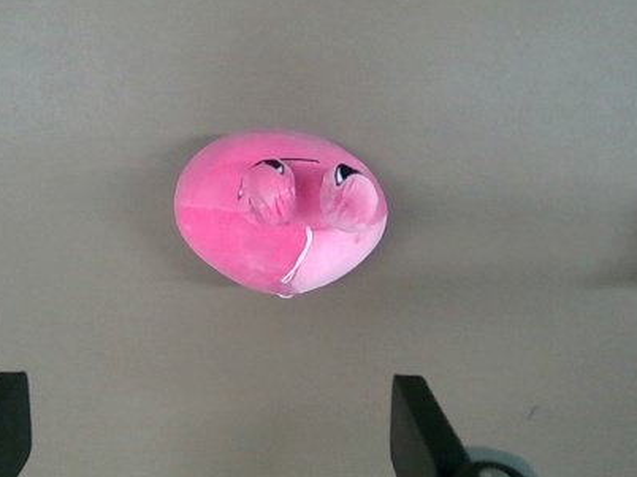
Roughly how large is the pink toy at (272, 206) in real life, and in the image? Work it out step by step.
Real size: about 17.6 cm
Edges: (189, 165), (368, 254)
Apparent size = sqrt((368 - 189)^2 + (254 - 165)^2) = 200 px
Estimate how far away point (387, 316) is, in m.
0.655
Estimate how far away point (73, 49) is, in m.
0.608
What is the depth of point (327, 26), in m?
0.625
